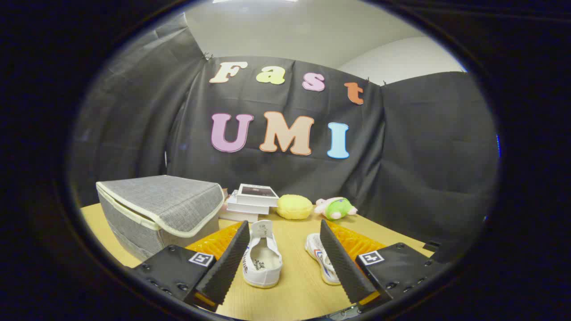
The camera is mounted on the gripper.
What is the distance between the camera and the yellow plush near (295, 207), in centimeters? 58.8 cm.
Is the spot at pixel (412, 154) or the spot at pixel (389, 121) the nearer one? The spot at pixel (412, 154).
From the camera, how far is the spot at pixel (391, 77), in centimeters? 91.2 cm.
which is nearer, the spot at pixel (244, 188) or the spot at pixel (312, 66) The spot at pixel (244, 188).
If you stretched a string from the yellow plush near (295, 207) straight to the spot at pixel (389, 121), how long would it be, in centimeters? 122.0 cm.
